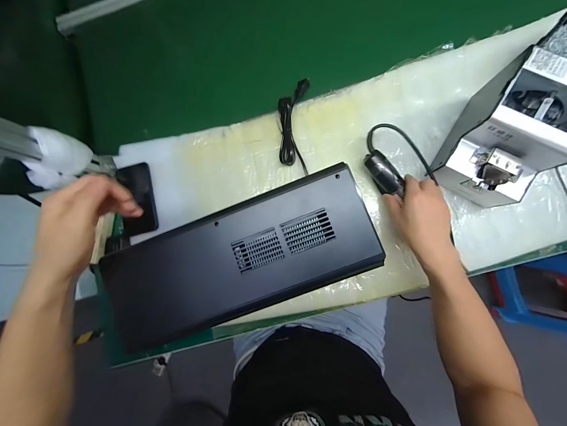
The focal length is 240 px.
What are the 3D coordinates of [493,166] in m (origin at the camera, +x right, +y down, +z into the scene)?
(0.323, -0.071, 0.368)

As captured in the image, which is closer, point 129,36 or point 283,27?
point 129,36

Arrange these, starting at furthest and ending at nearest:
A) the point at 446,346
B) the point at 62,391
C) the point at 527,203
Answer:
the point at 527,203 → the point at 446,346 → the point at 62,391

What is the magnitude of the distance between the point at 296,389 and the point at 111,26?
2.915 ft

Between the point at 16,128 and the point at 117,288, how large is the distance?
1.010 ft

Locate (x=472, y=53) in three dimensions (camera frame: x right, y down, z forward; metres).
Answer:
(0.379, -0.320, 0.480)

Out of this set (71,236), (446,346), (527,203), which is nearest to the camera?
(71,236)

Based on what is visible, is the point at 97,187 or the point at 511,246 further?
the point at 511,246

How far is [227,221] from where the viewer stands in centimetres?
30.1

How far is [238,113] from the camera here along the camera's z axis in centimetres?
69.5

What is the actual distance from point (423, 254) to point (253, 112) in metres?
0.588

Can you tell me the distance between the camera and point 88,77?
1.924ft

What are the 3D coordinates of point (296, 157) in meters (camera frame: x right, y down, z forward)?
(0.028, -0.117, 0.499)

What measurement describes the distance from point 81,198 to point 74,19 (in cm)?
72.1

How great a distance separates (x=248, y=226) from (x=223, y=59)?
1.874 feet

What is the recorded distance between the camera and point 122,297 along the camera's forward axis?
327 millimetres

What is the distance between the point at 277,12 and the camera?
2.097ft

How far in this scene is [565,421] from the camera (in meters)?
1.126

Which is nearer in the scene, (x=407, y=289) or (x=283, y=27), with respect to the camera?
(x=407, y=289)

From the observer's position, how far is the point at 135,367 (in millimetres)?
1205

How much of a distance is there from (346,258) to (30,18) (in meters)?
0.983

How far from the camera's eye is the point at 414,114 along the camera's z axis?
484mm

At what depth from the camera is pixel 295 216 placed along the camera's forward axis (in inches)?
11.55
